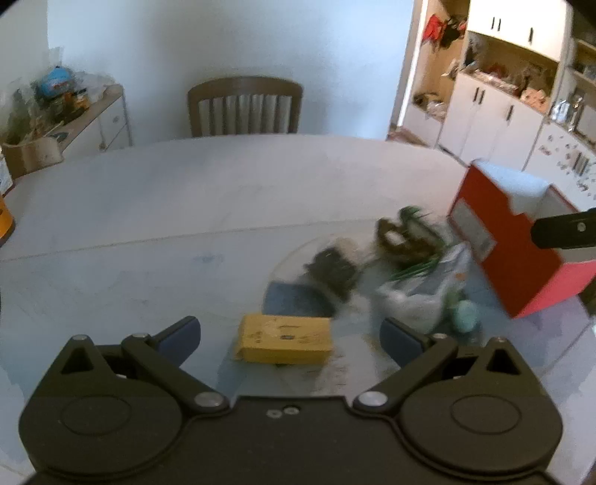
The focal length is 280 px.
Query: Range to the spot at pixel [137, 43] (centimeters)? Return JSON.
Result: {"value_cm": 67.8}
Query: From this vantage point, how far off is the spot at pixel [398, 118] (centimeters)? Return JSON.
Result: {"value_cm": 260.0}
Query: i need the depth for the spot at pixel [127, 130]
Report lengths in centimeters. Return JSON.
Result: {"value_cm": 88.8}
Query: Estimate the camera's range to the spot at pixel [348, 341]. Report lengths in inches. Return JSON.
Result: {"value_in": 9.0}
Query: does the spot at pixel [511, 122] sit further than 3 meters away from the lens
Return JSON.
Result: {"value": false}
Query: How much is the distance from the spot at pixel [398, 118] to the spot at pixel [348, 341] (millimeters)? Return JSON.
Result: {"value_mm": 3035}
